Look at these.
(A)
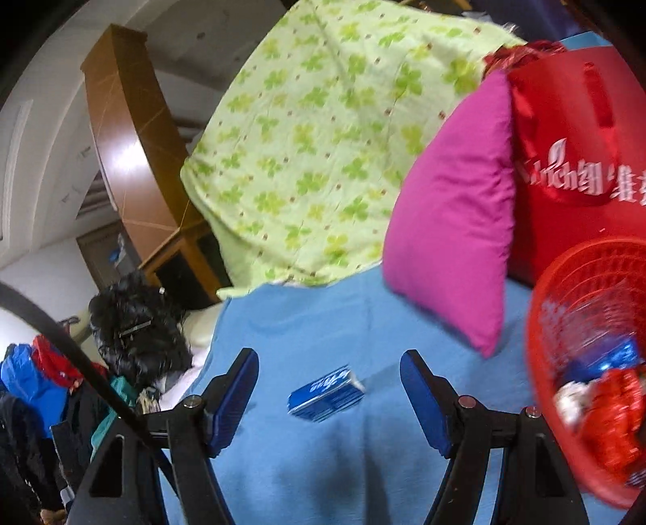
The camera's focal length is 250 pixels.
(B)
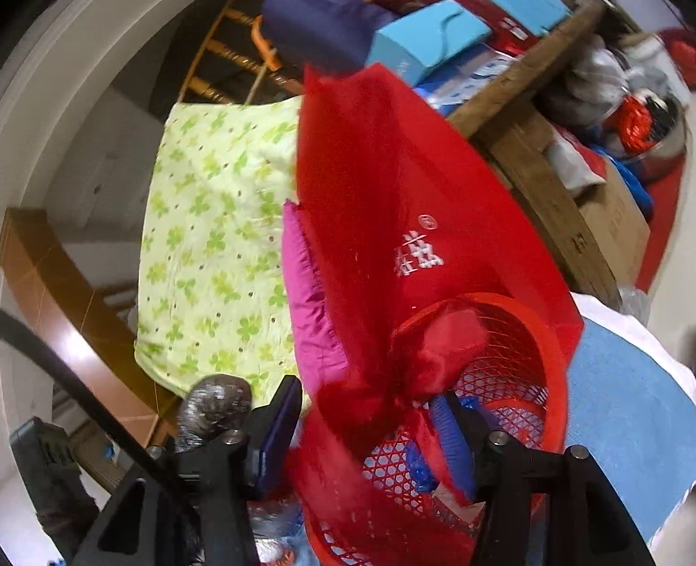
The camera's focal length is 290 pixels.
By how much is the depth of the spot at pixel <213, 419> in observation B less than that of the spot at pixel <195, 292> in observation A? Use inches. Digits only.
36.4
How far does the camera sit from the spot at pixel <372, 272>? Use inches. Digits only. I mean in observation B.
4.2
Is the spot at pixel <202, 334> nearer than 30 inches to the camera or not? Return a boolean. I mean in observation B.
false
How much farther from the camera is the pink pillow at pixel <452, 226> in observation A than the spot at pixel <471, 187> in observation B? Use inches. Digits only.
3.3
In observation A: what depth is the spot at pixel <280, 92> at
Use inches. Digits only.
32.6
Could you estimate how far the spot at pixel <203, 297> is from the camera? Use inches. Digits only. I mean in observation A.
42.7
